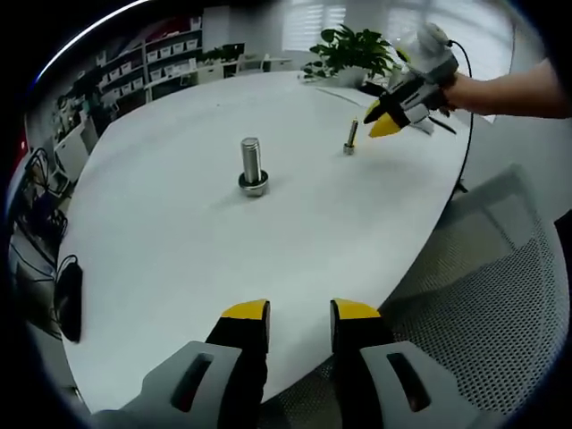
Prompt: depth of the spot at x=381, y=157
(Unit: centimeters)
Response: 31 cm

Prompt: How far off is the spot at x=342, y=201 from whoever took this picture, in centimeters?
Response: 23 cm

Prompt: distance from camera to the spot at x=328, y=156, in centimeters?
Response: 29 cm

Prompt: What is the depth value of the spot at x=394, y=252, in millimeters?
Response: 186 mm

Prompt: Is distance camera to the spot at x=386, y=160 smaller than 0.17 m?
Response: no

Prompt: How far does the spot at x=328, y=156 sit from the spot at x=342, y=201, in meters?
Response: 0.10 m

